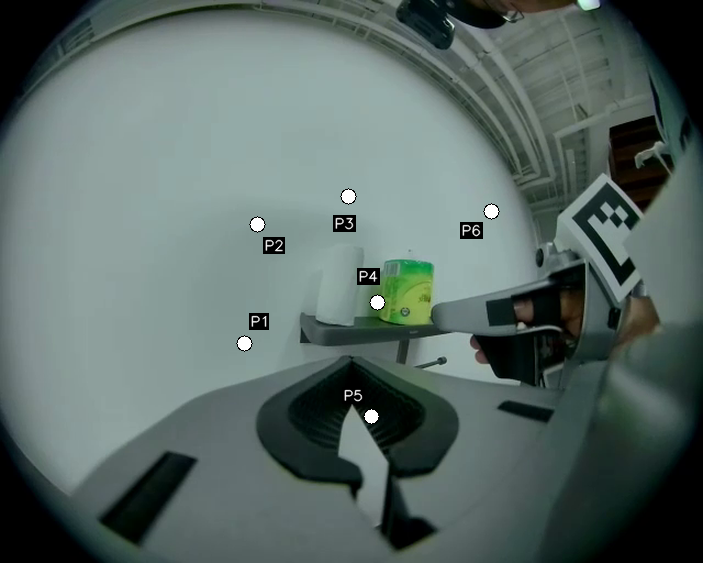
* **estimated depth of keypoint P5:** 3.3 inches
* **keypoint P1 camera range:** 8.4 inches
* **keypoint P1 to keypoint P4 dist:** 9.3 inches
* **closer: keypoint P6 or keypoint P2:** keypoint P2
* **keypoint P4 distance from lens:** 12.2 inches
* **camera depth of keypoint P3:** 11.4 inches
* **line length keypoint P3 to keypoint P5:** 12.5 inches
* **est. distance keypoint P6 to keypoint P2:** 34.3 inches
